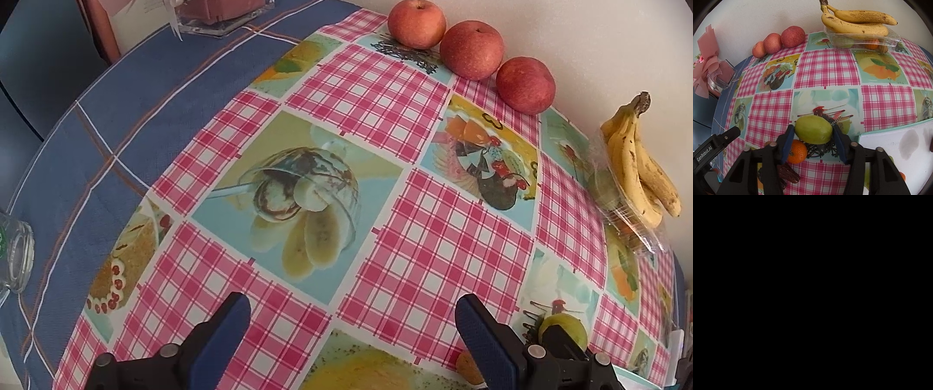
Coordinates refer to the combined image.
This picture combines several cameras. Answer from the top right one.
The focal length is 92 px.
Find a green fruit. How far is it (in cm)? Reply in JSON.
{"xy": [814, 129], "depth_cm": 10.4}
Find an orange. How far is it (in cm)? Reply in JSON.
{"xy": [798, 151], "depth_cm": 10.7}
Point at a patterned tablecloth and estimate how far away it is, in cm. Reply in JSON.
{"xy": [827, 67], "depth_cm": 17.1}
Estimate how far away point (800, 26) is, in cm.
24.5
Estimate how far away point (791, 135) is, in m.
0.100
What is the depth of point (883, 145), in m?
0.095
